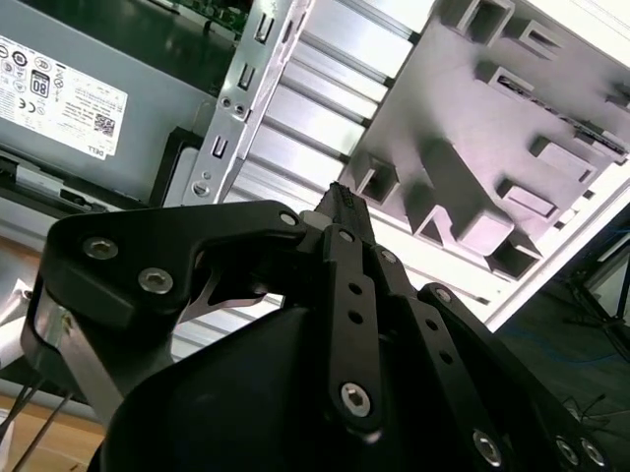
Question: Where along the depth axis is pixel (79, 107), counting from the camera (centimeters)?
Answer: 20.2 centimeters.

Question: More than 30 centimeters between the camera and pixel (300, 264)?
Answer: Nope

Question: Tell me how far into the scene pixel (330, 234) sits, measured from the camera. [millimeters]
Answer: Roughly 120 millimeters from the viewpoint.

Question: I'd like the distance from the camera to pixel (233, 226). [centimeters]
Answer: Around 10.3 centimeters.

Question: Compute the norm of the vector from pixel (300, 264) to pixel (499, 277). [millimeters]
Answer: About 396 millimeters.

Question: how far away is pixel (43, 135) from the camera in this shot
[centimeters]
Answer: 21.0 centimeters or so.

